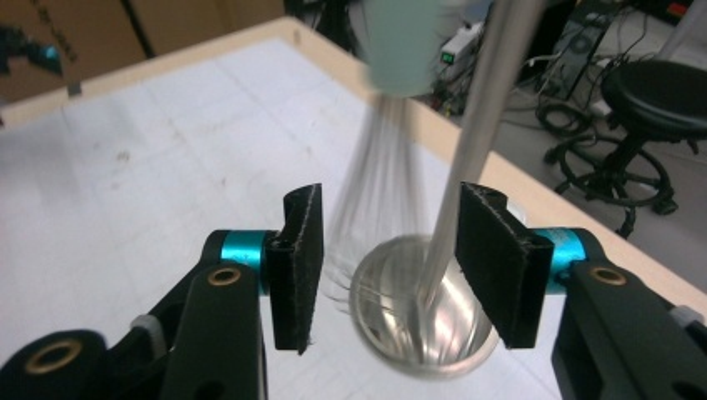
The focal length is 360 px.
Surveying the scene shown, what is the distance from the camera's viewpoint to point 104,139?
0.514 metres

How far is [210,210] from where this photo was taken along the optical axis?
1.398 feet

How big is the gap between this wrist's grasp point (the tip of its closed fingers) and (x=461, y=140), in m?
0.100

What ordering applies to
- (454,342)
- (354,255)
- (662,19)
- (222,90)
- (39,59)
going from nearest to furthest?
(454,342)
(354,255)
(39,59)
(222,90)
(662,19)

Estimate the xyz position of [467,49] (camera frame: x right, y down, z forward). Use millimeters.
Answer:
(541, -711, 1706)

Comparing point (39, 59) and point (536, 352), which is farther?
point (39, 59)

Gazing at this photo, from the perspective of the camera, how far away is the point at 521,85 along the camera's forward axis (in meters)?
1.655

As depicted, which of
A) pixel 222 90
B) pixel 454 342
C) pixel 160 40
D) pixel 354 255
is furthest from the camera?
pixel 160 40

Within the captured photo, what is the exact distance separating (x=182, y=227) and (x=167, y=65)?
41.9 centimetres

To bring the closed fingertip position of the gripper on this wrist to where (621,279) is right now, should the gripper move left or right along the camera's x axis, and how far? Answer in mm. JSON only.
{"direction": "right", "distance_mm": 39}

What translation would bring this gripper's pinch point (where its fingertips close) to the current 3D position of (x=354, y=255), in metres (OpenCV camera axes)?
(-0.008, 0.053, 0.269)

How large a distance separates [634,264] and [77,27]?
2.128 meters

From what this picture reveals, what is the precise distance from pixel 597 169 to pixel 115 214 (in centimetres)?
131.7

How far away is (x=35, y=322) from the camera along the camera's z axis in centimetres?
34.2

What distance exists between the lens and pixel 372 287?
35.3 centimetres

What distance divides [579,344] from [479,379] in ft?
0.894

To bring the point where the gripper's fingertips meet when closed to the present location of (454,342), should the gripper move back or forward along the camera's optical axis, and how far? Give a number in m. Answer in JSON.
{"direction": "forward", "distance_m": 0.198}

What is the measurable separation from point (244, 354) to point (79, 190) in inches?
20.42

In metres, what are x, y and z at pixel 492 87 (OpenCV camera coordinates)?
(0.062, -0.050, 0.162)

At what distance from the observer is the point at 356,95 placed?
0.572 metres

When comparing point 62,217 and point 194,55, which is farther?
point 194,55

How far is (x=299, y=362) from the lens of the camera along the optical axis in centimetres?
31.2

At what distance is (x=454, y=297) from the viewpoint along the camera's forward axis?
0.338 metres

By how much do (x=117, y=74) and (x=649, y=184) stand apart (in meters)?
1.459

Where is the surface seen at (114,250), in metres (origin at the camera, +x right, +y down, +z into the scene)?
(-0.260, 0.056, 0.392)

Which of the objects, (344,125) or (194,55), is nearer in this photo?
(344,125)

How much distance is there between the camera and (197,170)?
46.9cm
